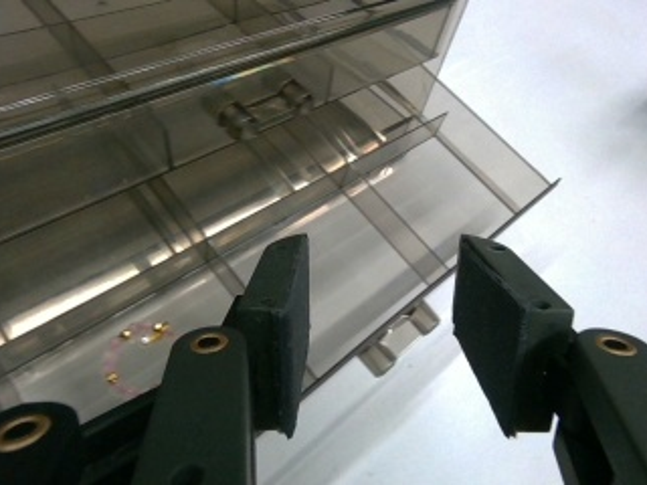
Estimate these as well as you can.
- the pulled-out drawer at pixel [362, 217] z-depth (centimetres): 24.9
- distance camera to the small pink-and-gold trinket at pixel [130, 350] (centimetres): 18.9
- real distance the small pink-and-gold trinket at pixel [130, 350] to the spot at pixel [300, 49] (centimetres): 13.9
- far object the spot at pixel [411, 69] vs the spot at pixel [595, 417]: spot at pixel [411, 69]
